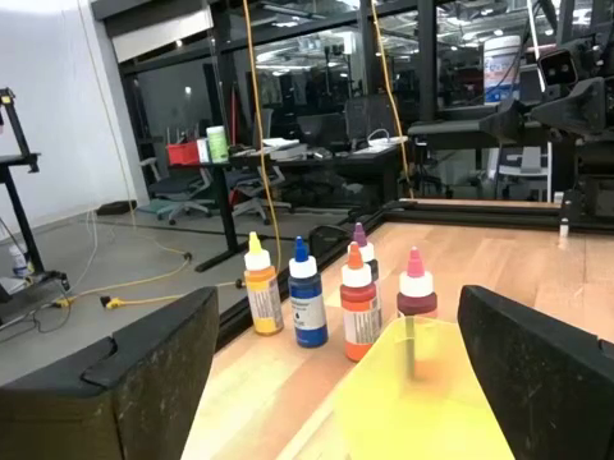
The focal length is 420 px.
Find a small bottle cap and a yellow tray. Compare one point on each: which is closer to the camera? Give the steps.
Small bottle cap: pixel (257, 257), depth ≈ 47.7 cm
Yellow tray: pixel (413, 413), depth ≈ 34.6 cm
Comparison: 34.6 < 47.7
Answer: yellow tray
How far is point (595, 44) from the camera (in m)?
0.52
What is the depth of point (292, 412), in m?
0.37
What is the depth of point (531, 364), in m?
0.08
